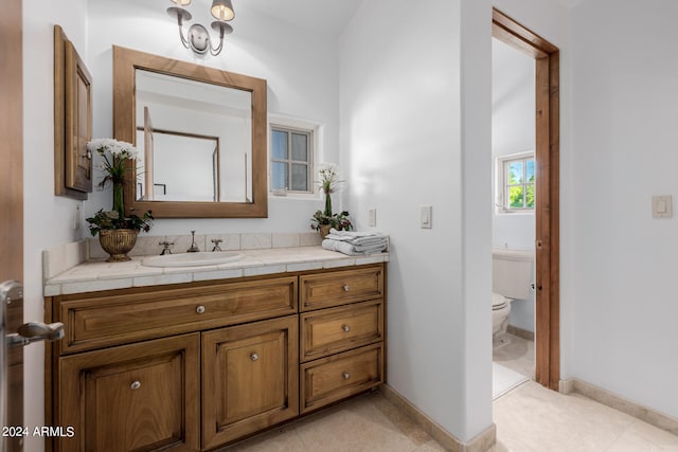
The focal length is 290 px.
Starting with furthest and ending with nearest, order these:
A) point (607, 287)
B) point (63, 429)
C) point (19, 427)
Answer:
point (607, 287) > point (63, 429) > point (19, 427)

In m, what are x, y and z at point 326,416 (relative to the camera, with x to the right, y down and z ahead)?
(-0.07, 1.07, 1.65)

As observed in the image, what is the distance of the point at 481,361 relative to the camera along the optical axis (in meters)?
1.41

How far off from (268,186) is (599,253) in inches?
82.5

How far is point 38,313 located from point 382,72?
1.97m

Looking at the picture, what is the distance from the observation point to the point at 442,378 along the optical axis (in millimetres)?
1452

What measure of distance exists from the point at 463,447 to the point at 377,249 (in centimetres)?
102

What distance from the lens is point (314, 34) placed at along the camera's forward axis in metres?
2.20

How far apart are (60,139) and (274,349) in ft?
4.15

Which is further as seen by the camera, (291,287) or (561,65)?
(561,65)

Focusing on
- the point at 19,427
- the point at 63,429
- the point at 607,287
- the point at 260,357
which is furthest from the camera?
the point at 607,287

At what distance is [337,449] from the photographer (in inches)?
55.6

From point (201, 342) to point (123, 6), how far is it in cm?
184

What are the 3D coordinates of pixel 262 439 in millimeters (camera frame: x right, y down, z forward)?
(-387, 1078, 1479)

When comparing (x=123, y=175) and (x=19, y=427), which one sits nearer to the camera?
(x=19, y=427)

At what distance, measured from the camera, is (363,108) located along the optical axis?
2.01 meters

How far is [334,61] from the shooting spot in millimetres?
2283

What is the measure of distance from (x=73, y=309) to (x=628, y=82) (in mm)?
2805

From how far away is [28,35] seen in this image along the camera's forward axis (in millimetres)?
903

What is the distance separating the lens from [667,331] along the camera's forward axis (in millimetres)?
1485

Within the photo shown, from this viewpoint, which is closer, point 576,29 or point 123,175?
point 123,175

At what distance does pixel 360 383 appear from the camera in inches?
67.8

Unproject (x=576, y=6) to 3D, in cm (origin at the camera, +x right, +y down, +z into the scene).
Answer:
(147, -135, 181)
